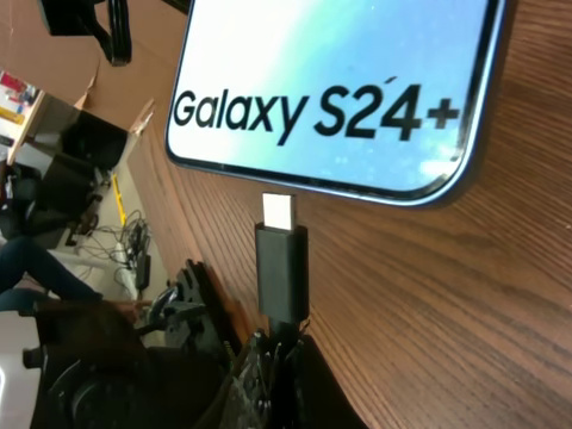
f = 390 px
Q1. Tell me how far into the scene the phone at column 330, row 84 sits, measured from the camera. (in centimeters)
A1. The camera is 6.7 cm from the phone at column 330, row 84.

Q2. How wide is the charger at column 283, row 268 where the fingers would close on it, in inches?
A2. Around 0.5 in across.

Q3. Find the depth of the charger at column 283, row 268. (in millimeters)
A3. The camera is 88 mm from the charger at column 283, row 268.

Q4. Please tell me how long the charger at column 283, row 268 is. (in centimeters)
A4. Best guess, 2.9 cm.

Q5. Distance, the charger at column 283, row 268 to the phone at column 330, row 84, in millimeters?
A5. That's roughly 42 mm.

